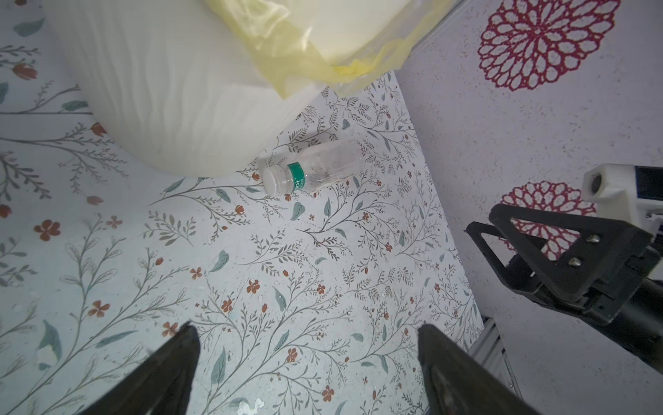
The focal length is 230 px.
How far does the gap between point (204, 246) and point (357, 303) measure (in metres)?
0.247

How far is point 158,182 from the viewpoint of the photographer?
0.875 ft

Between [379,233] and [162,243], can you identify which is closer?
[162,243]

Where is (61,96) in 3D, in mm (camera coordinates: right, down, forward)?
(-258, -106, 238)

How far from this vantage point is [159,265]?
0.246 metres

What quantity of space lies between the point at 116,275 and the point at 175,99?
17.7 cm

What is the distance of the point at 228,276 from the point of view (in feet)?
0.920

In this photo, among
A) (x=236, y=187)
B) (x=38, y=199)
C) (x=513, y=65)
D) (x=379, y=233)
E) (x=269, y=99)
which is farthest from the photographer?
(x=513, y=65)

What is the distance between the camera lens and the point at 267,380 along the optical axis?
27.3 centimetres

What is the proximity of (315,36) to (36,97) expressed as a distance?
303 millimetres

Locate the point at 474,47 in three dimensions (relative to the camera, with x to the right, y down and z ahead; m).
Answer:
(0.400, -0.361, 0.566)

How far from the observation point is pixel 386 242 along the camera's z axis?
0.456 m

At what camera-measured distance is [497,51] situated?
533 millimetres

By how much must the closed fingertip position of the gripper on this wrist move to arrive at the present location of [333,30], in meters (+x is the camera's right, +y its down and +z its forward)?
(0.011, -0.124, 0.010)

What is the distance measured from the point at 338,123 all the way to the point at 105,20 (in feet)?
1.293

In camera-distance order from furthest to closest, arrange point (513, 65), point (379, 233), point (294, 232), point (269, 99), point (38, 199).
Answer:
point (513, 65) → point (379, 233) → point (294, 232) → point (38, 199) → point (269, 99)

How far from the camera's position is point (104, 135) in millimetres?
250

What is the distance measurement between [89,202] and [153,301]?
0.111 m

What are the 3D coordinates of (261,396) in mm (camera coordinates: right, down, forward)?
(-57, 205, 266)

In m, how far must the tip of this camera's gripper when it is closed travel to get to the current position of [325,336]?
0.266

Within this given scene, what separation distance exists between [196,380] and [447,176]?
2.284ft

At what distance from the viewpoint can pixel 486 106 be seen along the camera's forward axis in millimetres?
563

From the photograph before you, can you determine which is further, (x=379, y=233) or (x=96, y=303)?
(x=379, y=233)

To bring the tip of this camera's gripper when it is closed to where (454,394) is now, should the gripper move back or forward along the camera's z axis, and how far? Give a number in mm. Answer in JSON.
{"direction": "back", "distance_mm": 17}

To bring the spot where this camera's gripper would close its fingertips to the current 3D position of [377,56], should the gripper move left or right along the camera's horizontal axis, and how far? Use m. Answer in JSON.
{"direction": "right", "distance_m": 0.038}

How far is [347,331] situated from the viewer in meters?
0.352

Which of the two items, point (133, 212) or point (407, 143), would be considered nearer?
point (133, 212)
